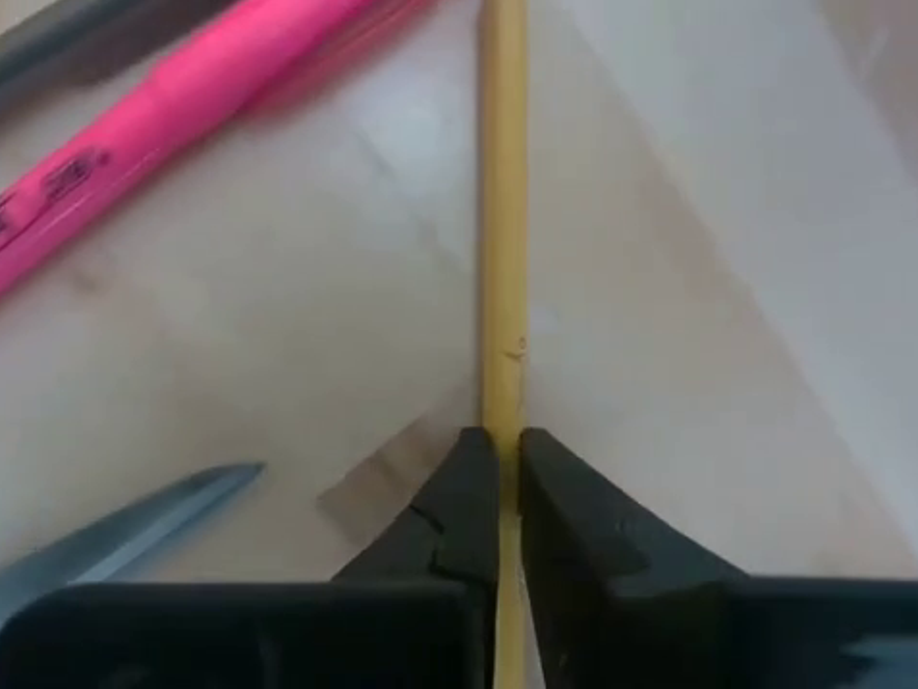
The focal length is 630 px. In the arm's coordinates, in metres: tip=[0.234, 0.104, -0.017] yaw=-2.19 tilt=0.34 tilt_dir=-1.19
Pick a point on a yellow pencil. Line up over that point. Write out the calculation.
Yellow pencil: at (508, 215)
Where the gripper would land: (498, 451)
Gap right in the picture: about 0.000 m
Gap up in the picture: about 0.041 m
Picture right, in the arm's axes = (cos(yaw), sin(yaw)) = (cos(-2.19), sin(-2.19)) = (-0.580, -0.814)
Picture up, in the arm's axes = (-sin(yaw), cos(yaw)) = (0.814, -0.580)
Move = gap right * picture right + gap up * picture up = 0.000 * (-0.580, -0.814) + 0.041 * (0.814, -0.580) = (0.033, -0.024) m
Goal = tip + move = (0.234, 0.104) + (0.033, -0.024) = (0.267, 0.080) m
Distance to move = sqrt(0.033^2 + (-0.024)^2) = 0.041 m
Lined up before the move (within 0.02 m)? 0.041 >= 0.02, so no
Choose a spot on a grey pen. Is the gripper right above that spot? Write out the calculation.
Grey pen: at (97, 31)
Where the gripper would land: (498, 451)
Gap right in the picture: about -0.063 m
Gap up in the picture: about 0.067 m
Picture right, in the arm's axes = (cos(yaw), sin(yaw)) = (cos(-2.19), sin(-2.19)) = (-0.580, -0.814)
Picture up, in the arm's axes = (-sin(yaw), cos(yaw)) = (0.814, -0.580)
Move = gap right * picture right + gap up * picture up = -0.063 * (-0.580, -0.814) + 0.067 * (0.814, -0.580) = (0.091, 0.012) m
Goal = tip + move = (0.234, 0.104) + (0.091, 0.012) = (0.325, 0.116) m
Distance to move = sqrt(0.091^2 + 0.012^2) = 0.092 m
Lined up (within 0.02 m)? 0.092 >= 0.02, so no
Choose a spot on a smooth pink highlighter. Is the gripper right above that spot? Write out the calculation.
Smooth pink highlighter: at (209, 80)
Where the gripper would land: (498, 451)
Gap right in the picture: about -0.047 m
Gap up in the picture: about 0.059 m
Picture right, in the arm's axes = (cos(yaw), sin(yaw)) = (cos(-2.19), sin(-2.19)) = (-0.580, -0.814)
Picture up, in the arm's axes = (-sin(yaw), cos(yaw)) = (0.814, -0.580)
Move = gap right * picture right + gap up * picture up = -0.047 * (-0.580, -0.814) + 0.059 * (0.814, -0.580) = (0.075, 0.004) m
Goal = tip + move = (0.234, 0.104) + (0.075, 0.004) = (0.309, 0.108) m
Distance to move = sqrt(0.075^2 + 0.004^2) = 0.075 m
Lined up (within 0.02 m)? 0.075 >= 0.02, so no
